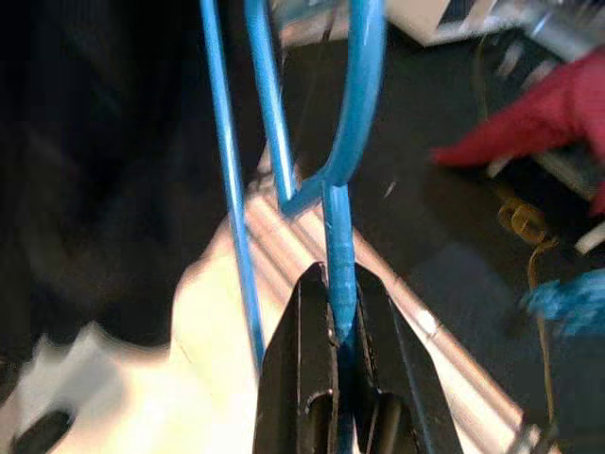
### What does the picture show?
It shows a close-up of black gripper jaws at a glossy blue tube, with a blurry, cluttered background.

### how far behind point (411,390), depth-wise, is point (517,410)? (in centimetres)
around 94.9 cm

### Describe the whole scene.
Black gripper jaws at the bottom of the view are around a bent blue tube that extends to the top of the frame. Behind it is a pale, brightly lit surface beside a dark area, with a large black shape on the left. On the right, a blurry red object, a yellowish cord and something light blue can be seen.

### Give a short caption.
A black gripper closes around a shiny blue tube above a pale surface.

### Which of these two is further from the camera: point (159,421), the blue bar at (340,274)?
point (159,421)

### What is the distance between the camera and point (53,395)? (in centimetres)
around 83.0 cm

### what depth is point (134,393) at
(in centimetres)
around 85.0 cm

